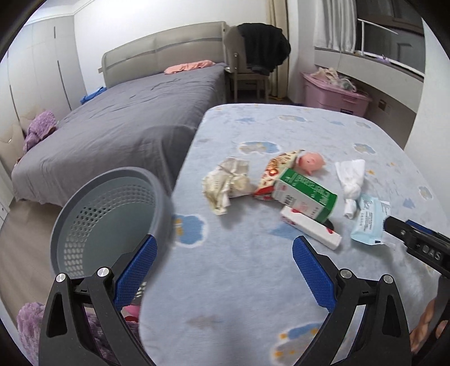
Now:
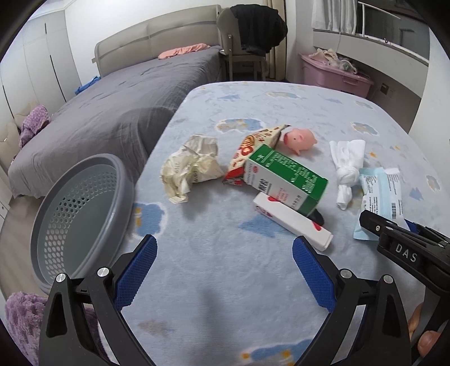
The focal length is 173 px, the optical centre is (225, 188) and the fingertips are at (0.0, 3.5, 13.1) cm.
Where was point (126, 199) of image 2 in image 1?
[166, 211]
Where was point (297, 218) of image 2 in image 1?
[315, 225]
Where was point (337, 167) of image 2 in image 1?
[343, 185]
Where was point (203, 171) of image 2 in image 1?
[239, 188]
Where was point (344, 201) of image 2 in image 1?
[351, 211]
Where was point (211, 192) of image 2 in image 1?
[244, 205]
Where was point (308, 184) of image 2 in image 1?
[323, 198]
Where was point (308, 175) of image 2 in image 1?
[323, 192]
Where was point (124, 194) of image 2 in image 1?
[164, 207]
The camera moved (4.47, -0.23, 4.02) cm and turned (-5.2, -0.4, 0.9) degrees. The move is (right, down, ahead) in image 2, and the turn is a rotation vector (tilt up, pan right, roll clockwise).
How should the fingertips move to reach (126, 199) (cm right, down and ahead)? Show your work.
Same point in image 1: (166, 211)
Lens distortion: too large to triangulate
Estimated depth ~ 19.0 cm
Right of the camera ~ -12.3 cm
Down from the camera ~ 1.3 cm
Offset = (right, down, depth) - fingertips = (-12.3, 1.3, 19.0) - (0.0, 3.5, 13.1) = (-12.3, -2.2, 5.9) cm
Between the fingers? no
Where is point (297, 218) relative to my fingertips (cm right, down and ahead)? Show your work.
Same point in image 1: (315, 225)
Lens distortion: too large to triangulate
Estimated depth ~ 15.6 cm
Right of the camera ~ 7.0 cm
Down from the camera ~ 2.9 cm
Offset = (right, down, depth) - fingertips = (7.0, 2.9, 15.6) - (0.0, 3.5, 13.1) = (7.0, -0.6, 2.5) cm
Between the fingers? no
